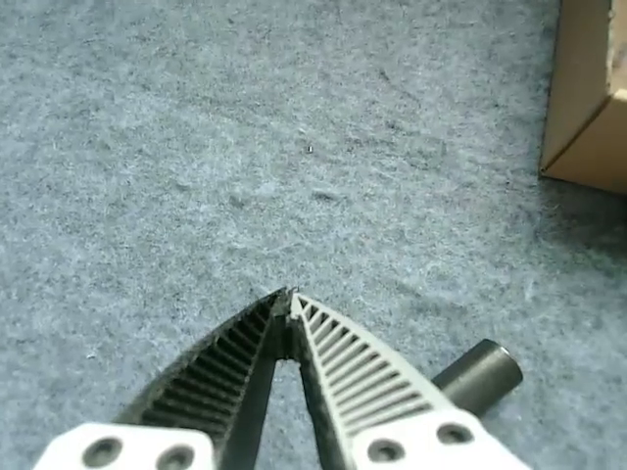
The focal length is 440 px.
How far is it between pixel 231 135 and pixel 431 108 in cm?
9.2

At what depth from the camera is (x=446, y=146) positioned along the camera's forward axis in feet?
0.633

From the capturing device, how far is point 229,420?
0.084 m

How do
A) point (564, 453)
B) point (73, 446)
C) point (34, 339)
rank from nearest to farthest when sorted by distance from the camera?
point (73, 446)
point (564, 453)
point (34, 339)

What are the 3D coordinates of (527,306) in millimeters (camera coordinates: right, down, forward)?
(80, 27, 165)

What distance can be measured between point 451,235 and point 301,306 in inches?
3.22

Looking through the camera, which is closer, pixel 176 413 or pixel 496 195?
pixel 176 413

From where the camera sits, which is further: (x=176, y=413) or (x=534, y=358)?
(x=534, y=358)

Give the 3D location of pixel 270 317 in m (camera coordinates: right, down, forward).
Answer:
(-0.011, 0.022, 0.117)

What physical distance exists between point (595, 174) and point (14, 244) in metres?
0.237

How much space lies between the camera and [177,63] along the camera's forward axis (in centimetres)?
21.9

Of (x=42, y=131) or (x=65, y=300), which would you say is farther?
(x=42, y=131)

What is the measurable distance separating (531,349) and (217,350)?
117mm

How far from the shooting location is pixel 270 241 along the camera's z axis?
18.0 cm

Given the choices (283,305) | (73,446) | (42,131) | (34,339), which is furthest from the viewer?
(42,131)

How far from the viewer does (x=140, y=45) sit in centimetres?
22.5

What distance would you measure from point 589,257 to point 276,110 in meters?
0.144

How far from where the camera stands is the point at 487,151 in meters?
0.191

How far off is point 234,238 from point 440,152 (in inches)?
3.77

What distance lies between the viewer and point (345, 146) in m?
0.196

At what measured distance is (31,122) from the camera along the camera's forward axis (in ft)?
0.688

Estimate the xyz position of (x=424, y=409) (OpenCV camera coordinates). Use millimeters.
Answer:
(21, 33, 85)

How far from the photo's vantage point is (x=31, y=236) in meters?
0.187
